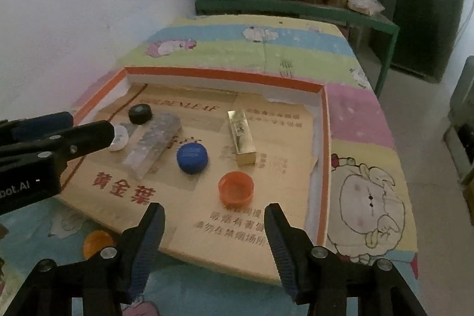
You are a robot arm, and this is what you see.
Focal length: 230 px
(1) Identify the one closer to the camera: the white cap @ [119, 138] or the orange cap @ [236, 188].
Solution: orange cap
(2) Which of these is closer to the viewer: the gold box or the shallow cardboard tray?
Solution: gold box
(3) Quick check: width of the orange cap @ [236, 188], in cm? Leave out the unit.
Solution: 3.0
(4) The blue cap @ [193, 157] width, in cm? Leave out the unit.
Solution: 3.0
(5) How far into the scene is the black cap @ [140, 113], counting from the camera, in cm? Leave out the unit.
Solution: 26.5
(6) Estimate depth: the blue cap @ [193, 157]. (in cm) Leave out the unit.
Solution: 21.3
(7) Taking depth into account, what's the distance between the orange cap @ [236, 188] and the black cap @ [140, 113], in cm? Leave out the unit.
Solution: 15.1
